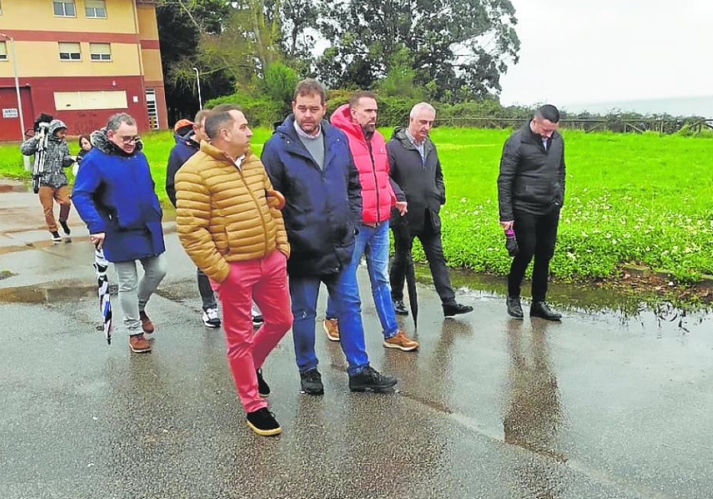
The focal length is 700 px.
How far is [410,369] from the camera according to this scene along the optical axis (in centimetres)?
511

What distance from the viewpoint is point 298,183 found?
14.4 ft

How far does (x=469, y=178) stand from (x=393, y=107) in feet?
90.2

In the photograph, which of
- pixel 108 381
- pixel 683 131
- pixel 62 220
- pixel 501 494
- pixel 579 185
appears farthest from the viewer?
pixel 683 131

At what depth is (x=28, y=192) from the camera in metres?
17.4

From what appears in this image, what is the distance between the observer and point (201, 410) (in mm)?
4514

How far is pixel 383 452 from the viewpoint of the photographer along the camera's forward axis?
3849 mm

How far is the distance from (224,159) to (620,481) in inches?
106

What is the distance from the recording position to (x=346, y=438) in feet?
13.2

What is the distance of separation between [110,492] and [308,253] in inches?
69.4

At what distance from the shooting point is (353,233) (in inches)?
183

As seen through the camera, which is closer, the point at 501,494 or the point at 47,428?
the point at 501,494

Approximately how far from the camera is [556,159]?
6.01 meters

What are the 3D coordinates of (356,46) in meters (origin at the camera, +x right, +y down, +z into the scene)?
(0.04, -14.33, 49.71)

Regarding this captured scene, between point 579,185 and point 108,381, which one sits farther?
point 579,185

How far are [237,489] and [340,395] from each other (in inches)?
49.9

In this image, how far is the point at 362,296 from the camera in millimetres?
7247

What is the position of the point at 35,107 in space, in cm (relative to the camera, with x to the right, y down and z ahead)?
(-1920, -848, 4262)

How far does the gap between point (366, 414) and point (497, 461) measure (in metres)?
0.95

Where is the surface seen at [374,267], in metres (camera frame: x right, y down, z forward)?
(0.14, 0.14, 5.50)

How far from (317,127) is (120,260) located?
212 centimetres

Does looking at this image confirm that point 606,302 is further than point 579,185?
No

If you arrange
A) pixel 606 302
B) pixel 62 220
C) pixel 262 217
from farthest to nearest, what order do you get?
pixel 62 220 > pixel 606 302 > pixel 262 217
